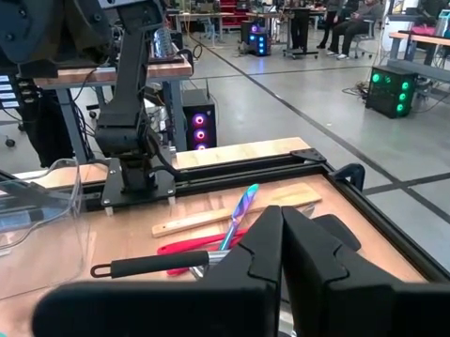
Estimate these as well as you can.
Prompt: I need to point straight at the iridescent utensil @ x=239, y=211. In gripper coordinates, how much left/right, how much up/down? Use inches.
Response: 1.5 in to the left / 7.6 in down.

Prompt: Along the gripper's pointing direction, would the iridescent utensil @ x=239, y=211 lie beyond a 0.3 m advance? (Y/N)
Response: Y.

